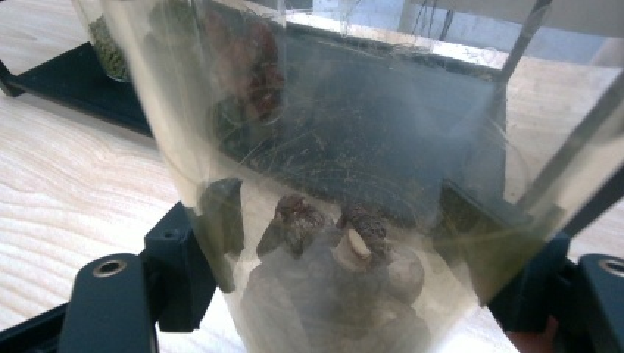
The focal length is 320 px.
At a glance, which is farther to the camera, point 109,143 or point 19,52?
point 19,52

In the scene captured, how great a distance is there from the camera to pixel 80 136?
235 millimetres

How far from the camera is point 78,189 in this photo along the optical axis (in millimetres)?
201

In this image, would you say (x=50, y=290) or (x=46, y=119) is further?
(x=46, y=119)

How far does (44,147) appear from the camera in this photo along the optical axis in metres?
0.23

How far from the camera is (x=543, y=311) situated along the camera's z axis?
0.232 feet

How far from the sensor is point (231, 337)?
14.6 centimetres

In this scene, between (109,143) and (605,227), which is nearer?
(605,227)

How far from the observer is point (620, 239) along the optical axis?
189mm

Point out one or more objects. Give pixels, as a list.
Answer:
- jar [331,183]

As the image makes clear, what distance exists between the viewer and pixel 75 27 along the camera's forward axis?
358 mm

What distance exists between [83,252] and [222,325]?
0.296ft

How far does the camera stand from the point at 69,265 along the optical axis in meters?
0.17

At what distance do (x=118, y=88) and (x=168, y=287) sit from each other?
247mm

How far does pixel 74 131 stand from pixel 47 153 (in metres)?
0.03

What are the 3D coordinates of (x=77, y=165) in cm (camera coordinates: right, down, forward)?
(-15.8, -0.7, 21.4)

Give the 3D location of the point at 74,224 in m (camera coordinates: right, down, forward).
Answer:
(-0.137, 0.028, 0.183)

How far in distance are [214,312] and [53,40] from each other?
35.7cm
